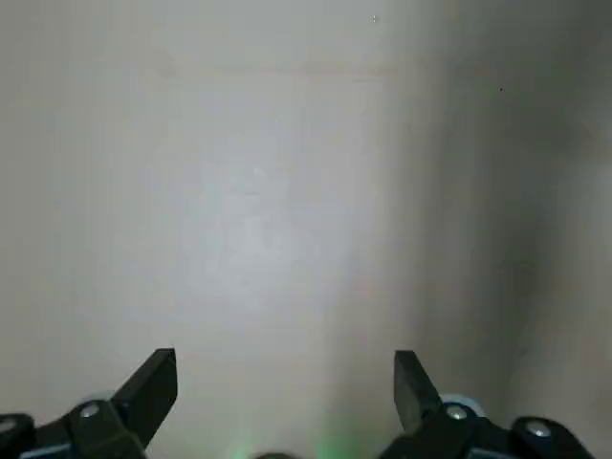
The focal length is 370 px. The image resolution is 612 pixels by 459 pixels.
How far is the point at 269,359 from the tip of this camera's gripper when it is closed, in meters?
0.49

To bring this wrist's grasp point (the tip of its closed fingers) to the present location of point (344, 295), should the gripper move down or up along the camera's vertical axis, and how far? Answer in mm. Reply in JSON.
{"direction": "down", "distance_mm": 45}

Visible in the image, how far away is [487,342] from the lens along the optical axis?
0.58 metres

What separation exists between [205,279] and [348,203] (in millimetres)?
258

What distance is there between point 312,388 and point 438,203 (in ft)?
1.21

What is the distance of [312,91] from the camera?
0.51m

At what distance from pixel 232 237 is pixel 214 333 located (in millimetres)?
171

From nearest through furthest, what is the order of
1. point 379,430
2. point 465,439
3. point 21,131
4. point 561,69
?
point 465,439, point 561,69, point 21,131, point 379,430

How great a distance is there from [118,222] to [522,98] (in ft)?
2.01

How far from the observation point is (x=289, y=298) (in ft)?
1.94

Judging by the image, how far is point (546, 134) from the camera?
19.65 inches

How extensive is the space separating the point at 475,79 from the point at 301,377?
523 millimetres

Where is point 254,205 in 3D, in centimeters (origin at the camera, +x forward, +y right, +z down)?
(55.6, -7.9, -4.4)

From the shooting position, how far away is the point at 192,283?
0.60 meters

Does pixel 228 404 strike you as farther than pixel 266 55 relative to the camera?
Yes

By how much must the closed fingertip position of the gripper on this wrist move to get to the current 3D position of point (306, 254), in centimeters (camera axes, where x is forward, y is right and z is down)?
(41.4, 0.6, -2.0)

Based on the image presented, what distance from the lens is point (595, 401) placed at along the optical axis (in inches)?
23.49

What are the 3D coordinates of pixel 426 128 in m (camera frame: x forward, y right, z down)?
(0.509, 0.163, -0.146)

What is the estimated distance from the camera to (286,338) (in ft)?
2.00

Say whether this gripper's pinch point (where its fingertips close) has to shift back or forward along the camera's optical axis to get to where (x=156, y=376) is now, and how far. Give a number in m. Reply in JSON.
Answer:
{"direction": "back", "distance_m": 0.033}

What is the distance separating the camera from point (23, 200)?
0.58 meters

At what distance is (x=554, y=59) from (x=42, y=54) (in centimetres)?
69.7

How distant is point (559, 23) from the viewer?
0.46 m

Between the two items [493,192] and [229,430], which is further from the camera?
[229,430]

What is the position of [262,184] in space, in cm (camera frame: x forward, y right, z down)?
(54.7, -6.6, -7.5)

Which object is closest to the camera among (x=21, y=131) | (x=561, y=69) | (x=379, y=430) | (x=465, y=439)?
(x=465, y=439)

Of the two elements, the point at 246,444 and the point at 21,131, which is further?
the point at 246,444
